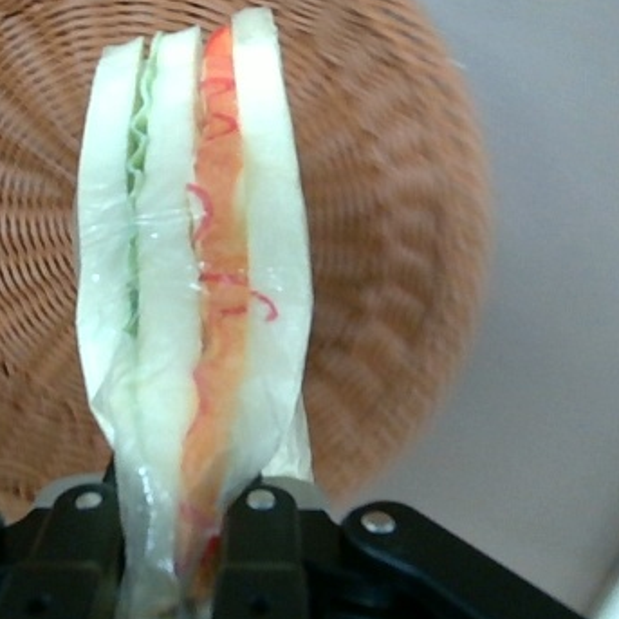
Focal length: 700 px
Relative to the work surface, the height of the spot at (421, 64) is 2.4 inches.
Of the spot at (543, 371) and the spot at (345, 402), the spot at (543, 371) is lower.
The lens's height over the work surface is 13.1 inches.
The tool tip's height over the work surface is 7.3 inches.
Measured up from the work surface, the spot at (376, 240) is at 0.7 inches.
